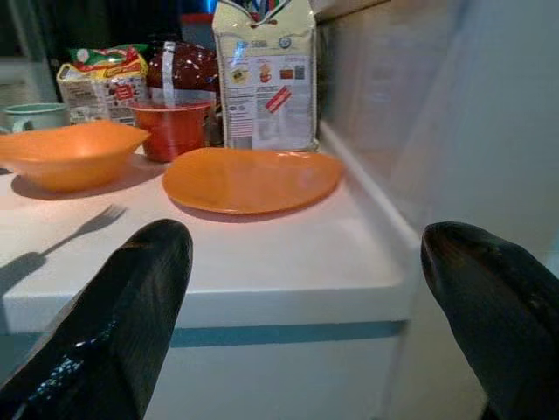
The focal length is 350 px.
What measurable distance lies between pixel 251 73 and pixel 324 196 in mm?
222

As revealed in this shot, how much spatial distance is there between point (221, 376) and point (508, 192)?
0.871 feet

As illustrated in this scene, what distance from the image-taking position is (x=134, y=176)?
47.4 cm

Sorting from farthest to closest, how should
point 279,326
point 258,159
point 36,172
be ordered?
point 258,159
point 36,172
point 279,326

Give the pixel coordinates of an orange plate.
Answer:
[251, 178]

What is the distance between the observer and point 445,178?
22.9 centimetres

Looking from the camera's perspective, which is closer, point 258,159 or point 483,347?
point 483,347

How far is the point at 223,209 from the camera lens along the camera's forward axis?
1.128 ft

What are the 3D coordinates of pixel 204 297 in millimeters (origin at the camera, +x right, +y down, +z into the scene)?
(-54, 65, 255)

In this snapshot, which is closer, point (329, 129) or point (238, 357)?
point (238, 357)

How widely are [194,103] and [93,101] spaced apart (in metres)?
0.19

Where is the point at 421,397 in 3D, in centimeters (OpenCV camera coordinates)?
(13.2, 17.9, 33.0)

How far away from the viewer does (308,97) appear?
0.52 metres

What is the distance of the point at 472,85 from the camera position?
202 mm

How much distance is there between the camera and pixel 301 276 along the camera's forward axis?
0.27 m

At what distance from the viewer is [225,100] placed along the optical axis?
520 mm

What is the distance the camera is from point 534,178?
228mm

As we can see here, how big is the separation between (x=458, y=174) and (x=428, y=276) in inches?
6.00

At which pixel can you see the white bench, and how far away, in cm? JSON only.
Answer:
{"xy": [288, 253], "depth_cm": 30.2}
